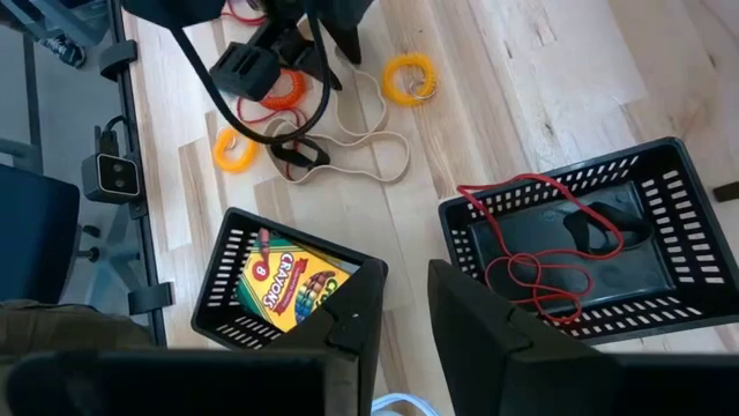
(1) Would the tangled red elastic located at (x=527, y=259) remain out ahead of the end effector after it moves 27 centimeters forward? True or false?
Solution: false
(2) I'm aiming for the tangled red elastic located at (x=527, y=259): left or right from here?
Solution: right
